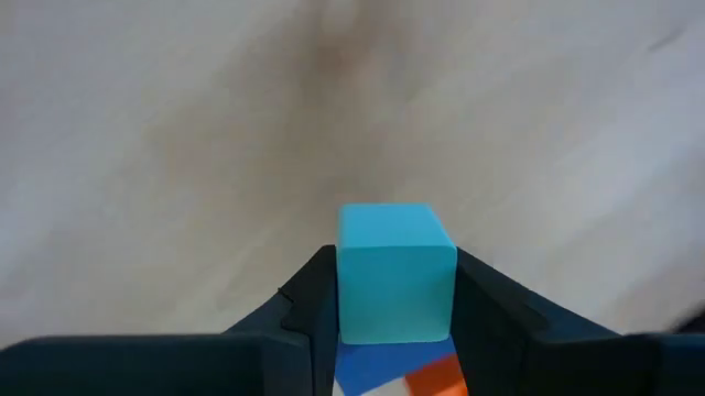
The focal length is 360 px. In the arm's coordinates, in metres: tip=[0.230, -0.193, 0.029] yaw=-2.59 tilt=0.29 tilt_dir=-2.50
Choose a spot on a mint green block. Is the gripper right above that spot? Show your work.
Mint green block: at (393, 273)
Where the gripper would land: (388, 263)
Offset right in the picture: about -0.006 m
Offset up in the picture: about 0.008 m (measured parallel to the ground, though from here the point appears below the landing spot)
Picture right, in the arm's axes = (cos(yaw), sin(yaw)) = (cos(-2.59), sin(-2.59)) = (-0.852, -0.524)
Picture up, in the arm's axes = (-sin(yaw), cos(yaw)) = (0.524, -0.852)
Move = offset right * picture right + offset up * picture up = -0.006 * (-0.852, -0.524) + 0.008 * (0.524, -0.852) = (0.009, -0.004) m
New position = tip + move = (0.230, -0.193) + (0.009, -0.004) = (0.239, -0.197) m
Length of the move = sqrt(0.009^2 + (-0.004)^2) = 0.010 m
Lined up (within 0.02 m)? 0.010 < 0.02, so yes
